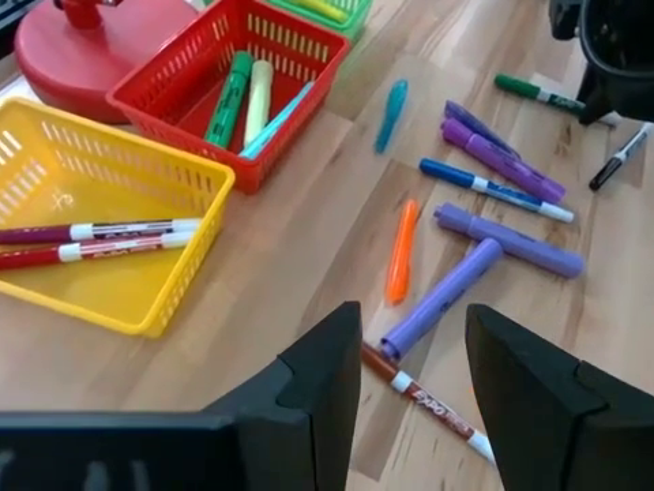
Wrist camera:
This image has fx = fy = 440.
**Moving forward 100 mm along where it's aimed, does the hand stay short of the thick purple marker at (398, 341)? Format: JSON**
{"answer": true}

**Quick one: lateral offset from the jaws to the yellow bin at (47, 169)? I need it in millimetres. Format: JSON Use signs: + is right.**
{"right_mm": -244}

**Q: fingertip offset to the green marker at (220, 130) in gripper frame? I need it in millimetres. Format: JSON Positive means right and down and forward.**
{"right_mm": -136, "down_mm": -26, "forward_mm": 254}

